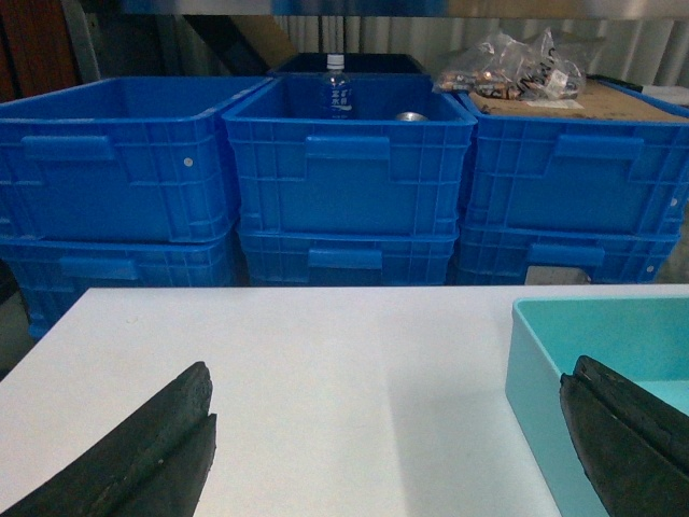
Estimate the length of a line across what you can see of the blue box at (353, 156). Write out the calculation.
Real size ≈ 28.8 cm
Edge pixels: (235, 155), (463, 157)
Apparent size = √((463 - 235)² + (157 - 155)²) = 228 px
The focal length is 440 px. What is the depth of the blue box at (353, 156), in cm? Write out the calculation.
Distance from the camera = focal length · real size / apparent size = 440 · 28.8 / 228 = 55.6 cm
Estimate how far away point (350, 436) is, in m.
0.381
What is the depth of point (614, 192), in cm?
59.9
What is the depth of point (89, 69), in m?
0.872
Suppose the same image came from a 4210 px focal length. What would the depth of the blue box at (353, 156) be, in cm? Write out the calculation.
Distance from the camera = focal length · real size / apparent size = 4210 · 28.8 / 228 = 531.8 cm
